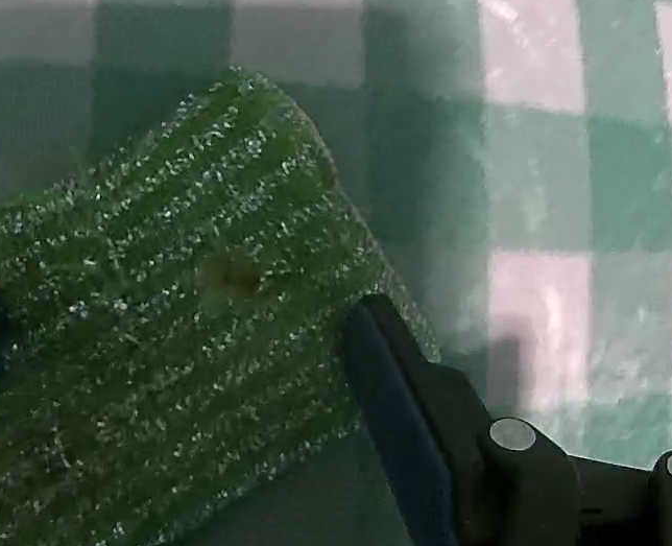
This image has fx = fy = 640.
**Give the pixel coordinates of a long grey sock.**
Not visible

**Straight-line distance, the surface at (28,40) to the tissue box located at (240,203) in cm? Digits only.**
Not found

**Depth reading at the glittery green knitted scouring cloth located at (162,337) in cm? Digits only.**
11.5

